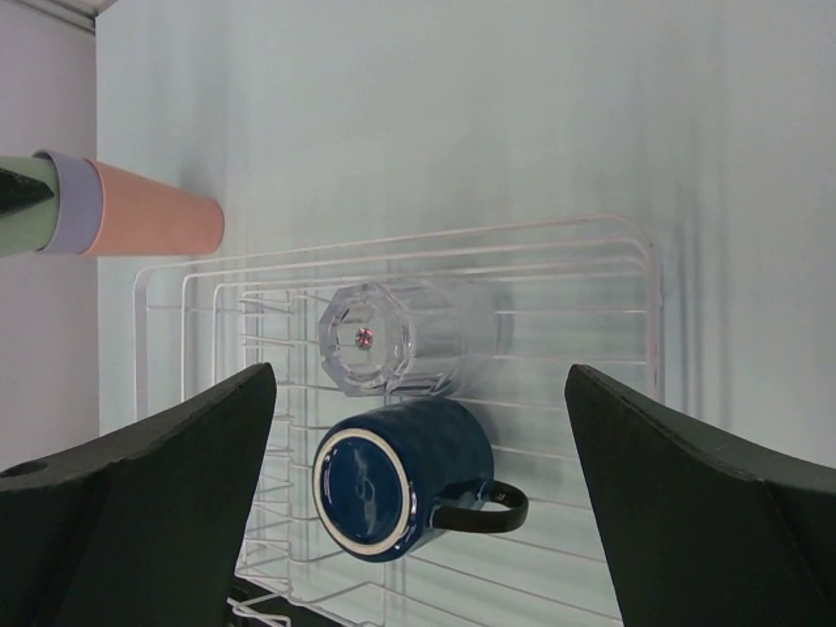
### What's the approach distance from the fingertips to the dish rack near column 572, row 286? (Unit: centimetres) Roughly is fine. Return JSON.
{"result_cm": 14}

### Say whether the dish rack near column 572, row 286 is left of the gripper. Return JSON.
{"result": false}

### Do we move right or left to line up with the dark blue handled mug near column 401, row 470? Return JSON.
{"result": "left"}

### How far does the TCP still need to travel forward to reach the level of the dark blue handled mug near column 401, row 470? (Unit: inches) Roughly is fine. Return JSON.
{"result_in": 1}

